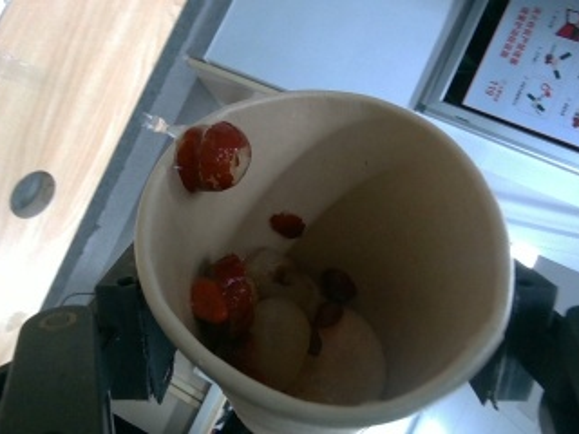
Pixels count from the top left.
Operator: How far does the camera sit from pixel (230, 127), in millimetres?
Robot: 90 millimetres
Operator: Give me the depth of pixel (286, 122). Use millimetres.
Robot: 100 millimetres
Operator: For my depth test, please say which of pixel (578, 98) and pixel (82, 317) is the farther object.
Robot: Pixel (578, 98)
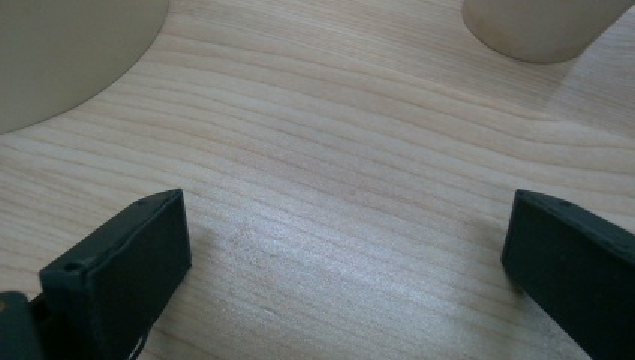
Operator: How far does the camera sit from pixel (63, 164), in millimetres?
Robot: 113 millimetres
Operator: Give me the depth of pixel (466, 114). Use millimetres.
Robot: 121 millimetres
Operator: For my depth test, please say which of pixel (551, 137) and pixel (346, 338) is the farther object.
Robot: Pixel (551, 137)
